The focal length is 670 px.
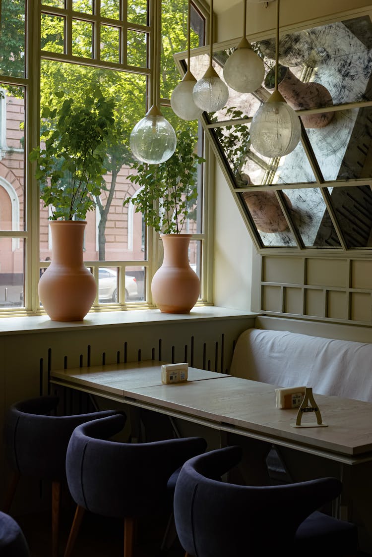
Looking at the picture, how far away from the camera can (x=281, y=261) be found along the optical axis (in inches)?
183

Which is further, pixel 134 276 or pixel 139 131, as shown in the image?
pixel 134 276

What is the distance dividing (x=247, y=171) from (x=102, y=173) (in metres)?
0.95

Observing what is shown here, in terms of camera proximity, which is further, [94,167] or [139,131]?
[94,167]

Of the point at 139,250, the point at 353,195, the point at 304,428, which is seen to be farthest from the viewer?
the point at 139,250

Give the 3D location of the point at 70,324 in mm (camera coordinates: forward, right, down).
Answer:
(3895, -671, 266)

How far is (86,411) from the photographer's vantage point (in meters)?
3.93

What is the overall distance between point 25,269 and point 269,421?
2.34 metres

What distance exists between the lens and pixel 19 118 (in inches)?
170

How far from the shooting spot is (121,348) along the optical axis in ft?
13.3

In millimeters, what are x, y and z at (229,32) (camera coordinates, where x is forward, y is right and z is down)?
(5023, 324, -1841)

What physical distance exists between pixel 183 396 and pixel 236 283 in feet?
7.10

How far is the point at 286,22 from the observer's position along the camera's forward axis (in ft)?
14.9

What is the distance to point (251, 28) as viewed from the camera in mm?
4766

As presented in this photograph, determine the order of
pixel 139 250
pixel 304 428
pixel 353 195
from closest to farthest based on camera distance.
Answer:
pixel 304 428, pixel 353 195, pixel 139 250

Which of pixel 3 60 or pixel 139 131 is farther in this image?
pixel 3 60

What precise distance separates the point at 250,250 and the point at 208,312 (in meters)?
0.60

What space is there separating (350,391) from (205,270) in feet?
6.02

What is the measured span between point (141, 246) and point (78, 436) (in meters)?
2.37

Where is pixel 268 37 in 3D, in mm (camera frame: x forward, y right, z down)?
(3539, 432, -1268)

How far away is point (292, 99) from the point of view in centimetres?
371

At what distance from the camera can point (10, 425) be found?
3260 millimetres

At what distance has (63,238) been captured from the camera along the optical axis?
399 centimetres
